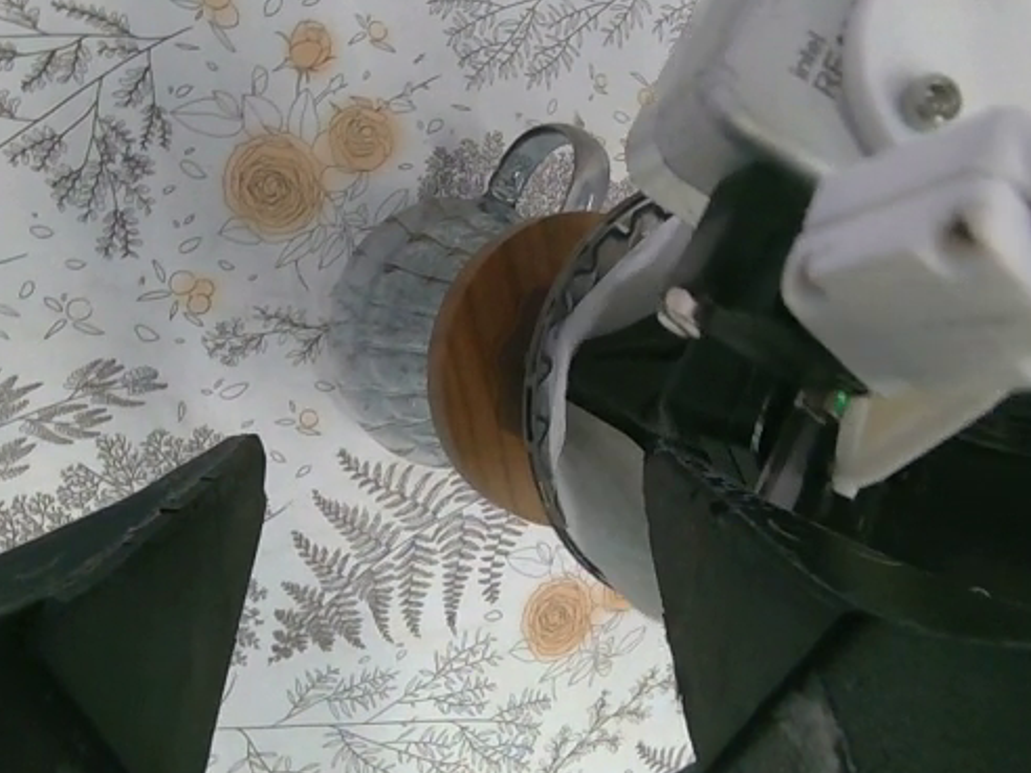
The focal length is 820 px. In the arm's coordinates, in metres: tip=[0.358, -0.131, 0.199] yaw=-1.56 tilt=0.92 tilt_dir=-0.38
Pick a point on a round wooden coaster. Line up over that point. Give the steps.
Round wooden coaster: pixel (495, 296)
Going straight down, the gripper lands at: (235, 378)
Offset right in the image: about 0.052 m
Offset up in the image: about 0.030 m
Image right, in the arm's axes = (cos(yaw), sin(yaw)) = (cos(-1.56), sin(-1.56)) = (0.011, -1.000)
Image up, in the arm's axes = (-sin(yaw), cos(yaw)) = (1.000, 0.011)
Move = offset right * image right + offset up * image up = 0.052 * (0.011, -1.000) + 0.030 * (1.000, 0.011) = (0.031, -0.052) m
Goal = tip + move = (0.358, -0.131) + (0.031, -0.052) = (0.389, -0.183) m
Distance to move = sqrt(0.031^2 + (-0.052)^2) = 0.061 m
Already lined up (within 0.02 m)? 0.061 >= 0.02, so no
